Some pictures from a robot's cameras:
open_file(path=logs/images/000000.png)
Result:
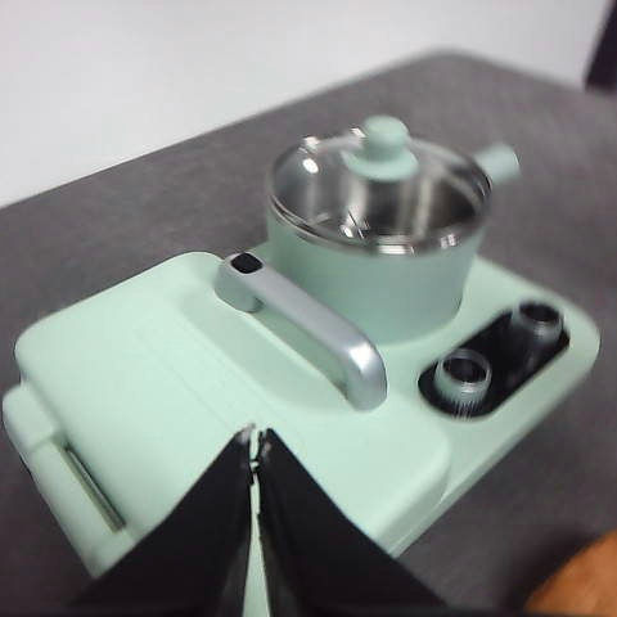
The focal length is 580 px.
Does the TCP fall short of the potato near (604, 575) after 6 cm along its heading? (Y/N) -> Y.
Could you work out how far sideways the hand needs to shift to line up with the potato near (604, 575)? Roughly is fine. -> Right by 18 cm.
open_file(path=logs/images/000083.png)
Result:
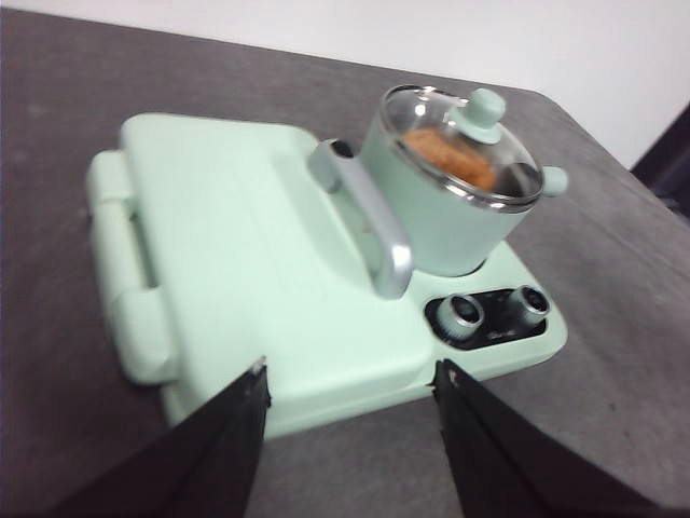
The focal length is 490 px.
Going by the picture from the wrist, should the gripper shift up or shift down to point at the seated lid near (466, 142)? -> Up.
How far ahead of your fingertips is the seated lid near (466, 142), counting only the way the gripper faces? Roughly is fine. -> ~33 cm.
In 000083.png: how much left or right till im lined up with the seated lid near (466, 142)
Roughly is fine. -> Right by 10 cm.
